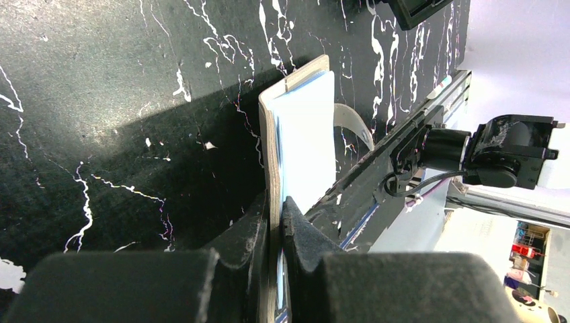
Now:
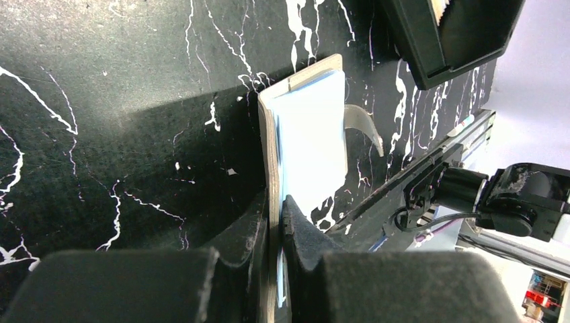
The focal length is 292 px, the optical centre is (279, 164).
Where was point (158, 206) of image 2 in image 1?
[132, 188]
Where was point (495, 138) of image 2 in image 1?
[473, 98]
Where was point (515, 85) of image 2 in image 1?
[488, 42]
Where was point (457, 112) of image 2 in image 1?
[435, 73]
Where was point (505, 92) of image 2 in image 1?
[478, 50]
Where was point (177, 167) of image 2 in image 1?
[148, 144]
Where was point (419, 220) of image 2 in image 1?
[408, 183]
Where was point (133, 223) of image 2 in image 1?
[106, 209]
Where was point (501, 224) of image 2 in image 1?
[487, 178]
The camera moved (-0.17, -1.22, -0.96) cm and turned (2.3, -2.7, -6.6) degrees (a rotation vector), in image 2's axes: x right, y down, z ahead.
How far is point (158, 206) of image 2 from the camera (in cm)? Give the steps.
Same point in image 1: (132, 188)
Lens distortion: small
Corrected for the turn = (132, 188) rotated by (-2.3, 2.7, 6.6) degrees = (146, 183)
Shift in y = 183 - 206 = -23 px
Pixels from centre = 183 - 164 = 19 px
Depth = (focal length * move down - pixels from centre * move ahead) / shift = (292 * (-1.22) - 19 * (-0.96)) / (-23) = (-356.24 - (-18.24)) / (-23) = -338 / (-23) = 14.7 cm
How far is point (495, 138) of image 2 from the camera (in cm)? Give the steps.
Same point in image 1: (473, 98)
Lens distortion: small
Corrected for the turn = (473, 98) rotated by (-2.3, 2.7, 6.6) degrees = (498, 132)
Shift in y = 132 - 138 = -6 px, too small to triangulate
Depth by eye ≈ 62.0 cm
